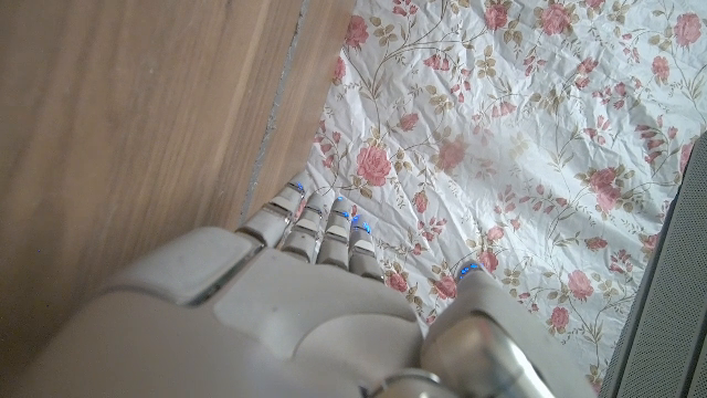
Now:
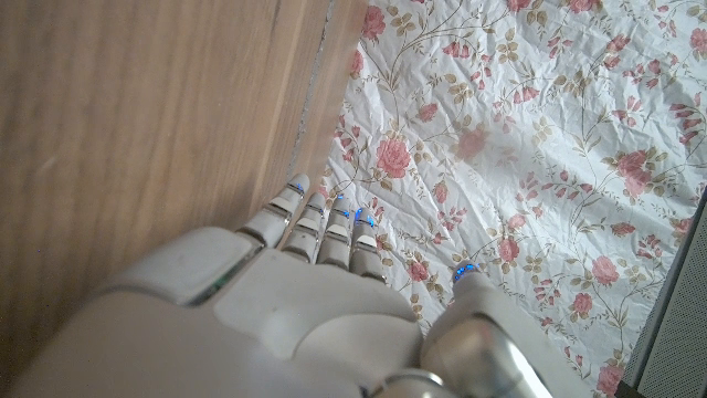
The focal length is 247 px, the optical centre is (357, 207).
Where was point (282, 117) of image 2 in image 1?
[244, 106]
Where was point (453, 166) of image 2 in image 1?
[433, 176]
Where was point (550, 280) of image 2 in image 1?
[528, 293]
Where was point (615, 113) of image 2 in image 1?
[586, 131]
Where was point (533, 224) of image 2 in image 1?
[511, 237]
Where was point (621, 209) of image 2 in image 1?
[594, 224]
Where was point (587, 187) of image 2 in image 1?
[562, 201]
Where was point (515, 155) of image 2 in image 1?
[493, 167]
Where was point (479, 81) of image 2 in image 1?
[459, 94]
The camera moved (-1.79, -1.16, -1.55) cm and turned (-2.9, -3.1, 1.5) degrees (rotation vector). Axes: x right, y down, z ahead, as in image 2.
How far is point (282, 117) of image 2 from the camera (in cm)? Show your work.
Same point in image 1: (244, 106)
Lens distortion: small, but non-square pixels can throw off triangulation
Depth ≈ 22.7 cm
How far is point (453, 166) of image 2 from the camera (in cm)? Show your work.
Same point in image 1: (433, 176)
Lens distortion: small
Corrected for the turn = (433, 176) rotated by (2.9, 3.1, -1.5) degrees = (448, 160)
Disparity in y = 160 - 166 = -6 px, too small to triangulate
Depth ≈ 55.6 cm
